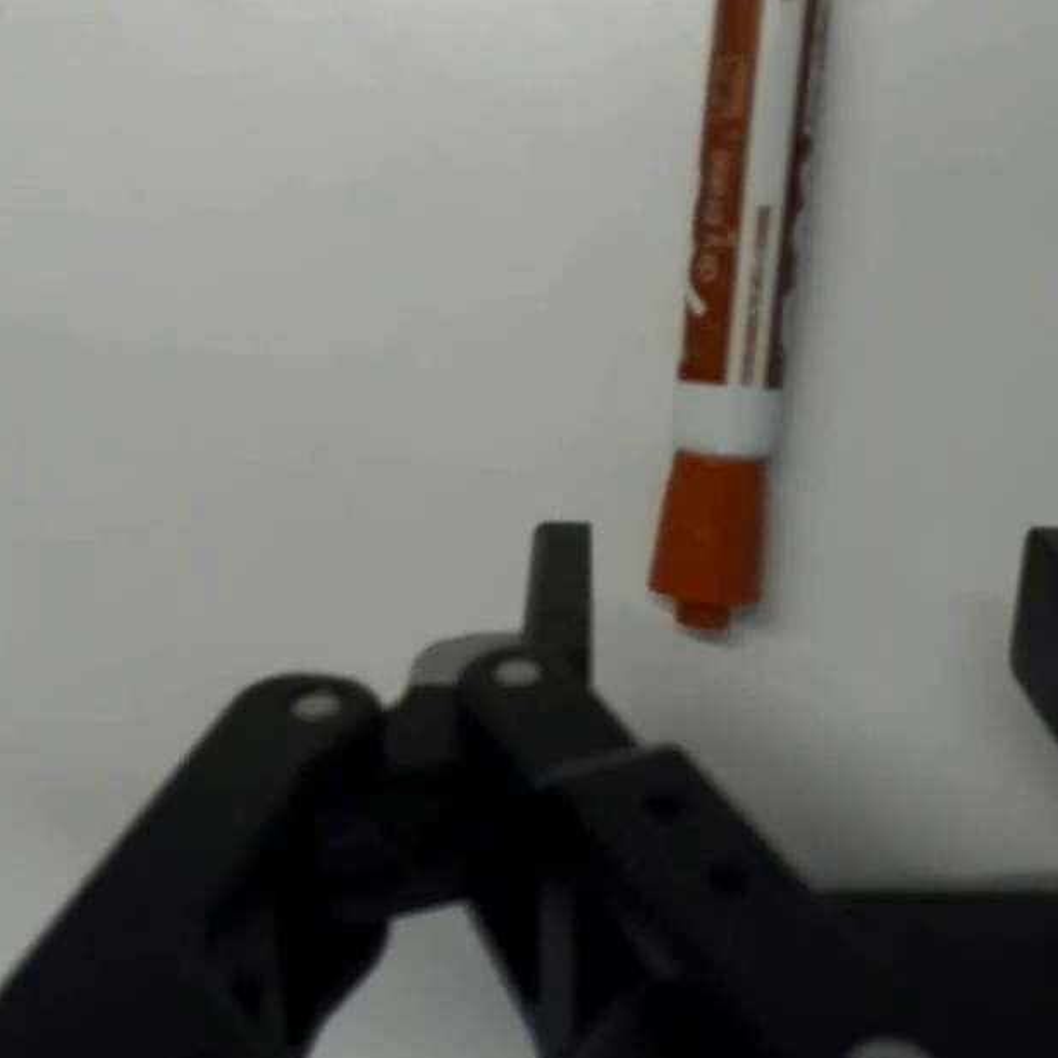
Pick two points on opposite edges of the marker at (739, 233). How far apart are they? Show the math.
Physical size ≈ 1.8 cm
Edges: (692, 228), (803, 240)
Size in the image = √((803 - 692)² + (240 - 228)²) = 112 px
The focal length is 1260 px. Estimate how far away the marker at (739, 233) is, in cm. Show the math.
Depth = focal length × physical size / size in the image = 1260 × 1.8 / 112 = 20.2 cm
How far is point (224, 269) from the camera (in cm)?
22.1
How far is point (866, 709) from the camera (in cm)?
22.1
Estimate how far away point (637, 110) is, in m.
0.21
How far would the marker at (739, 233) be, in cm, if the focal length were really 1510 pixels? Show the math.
Depth = focal length × physical size / size in the image = 1510 × 1.8 / 112 = 24.3 cm
